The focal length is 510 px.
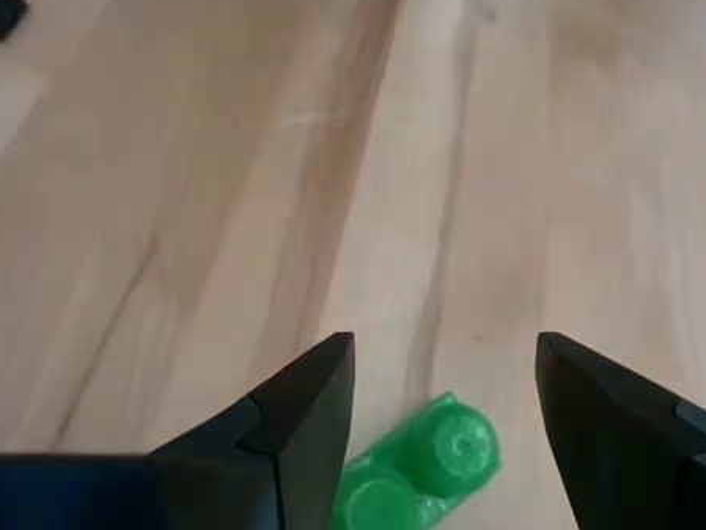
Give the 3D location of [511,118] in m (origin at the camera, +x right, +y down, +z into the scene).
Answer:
(0.085, -0.078, 0.265)

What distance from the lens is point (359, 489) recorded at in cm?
14.1

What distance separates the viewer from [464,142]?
253 mm

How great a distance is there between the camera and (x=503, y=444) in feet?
0.619

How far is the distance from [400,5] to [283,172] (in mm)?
139

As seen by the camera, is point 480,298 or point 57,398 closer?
point 57,398

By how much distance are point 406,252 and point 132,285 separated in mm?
108

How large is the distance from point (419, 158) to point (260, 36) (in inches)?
4.12

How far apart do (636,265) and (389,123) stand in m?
0.138

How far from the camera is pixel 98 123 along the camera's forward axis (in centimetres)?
22.9

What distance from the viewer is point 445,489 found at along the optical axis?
0.488ft

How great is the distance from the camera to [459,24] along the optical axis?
0.963 ft

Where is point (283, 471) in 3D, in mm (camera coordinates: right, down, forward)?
(-8, 25, 62)

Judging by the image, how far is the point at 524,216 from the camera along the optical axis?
0.238 metres

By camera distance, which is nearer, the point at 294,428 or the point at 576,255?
the point at 294,428

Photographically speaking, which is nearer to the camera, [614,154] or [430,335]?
[430,335]

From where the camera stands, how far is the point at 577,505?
8.4cm

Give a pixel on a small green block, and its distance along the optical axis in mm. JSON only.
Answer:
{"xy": [419, 466], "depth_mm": 149}
